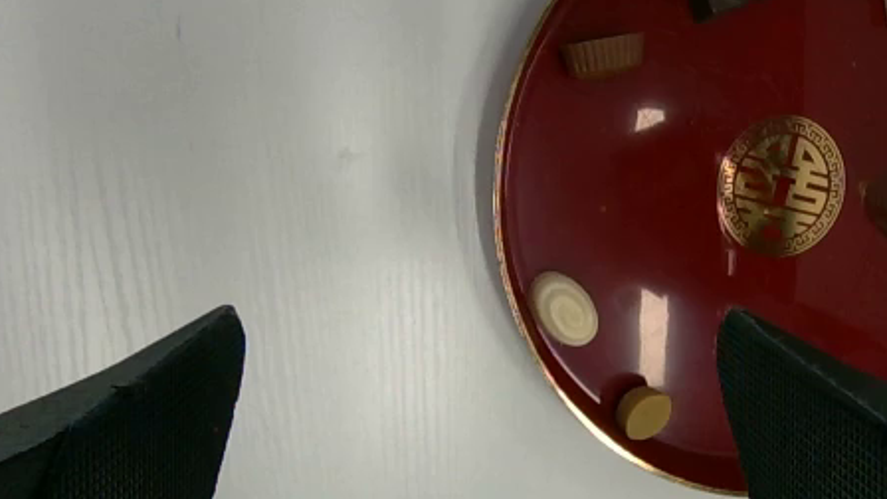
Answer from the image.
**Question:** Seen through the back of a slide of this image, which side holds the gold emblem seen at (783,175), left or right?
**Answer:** left

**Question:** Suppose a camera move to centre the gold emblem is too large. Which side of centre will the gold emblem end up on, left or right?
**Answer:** left

